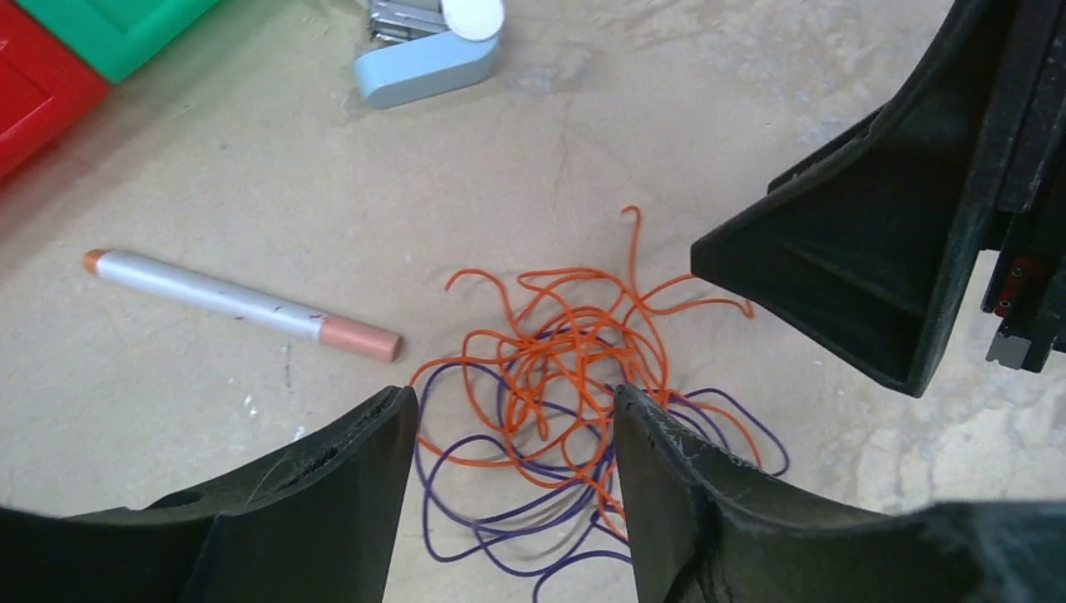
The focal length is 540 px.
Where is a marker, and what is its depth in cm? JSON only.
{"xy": [135, 270], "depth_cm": 21.0}
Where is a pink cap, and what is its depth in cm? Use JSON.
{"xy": [350, 336], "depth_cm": 22.2}
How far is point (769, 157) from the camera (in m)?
0.28
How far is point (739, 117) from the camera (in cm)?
27.6
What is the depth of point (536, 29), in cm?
26.0
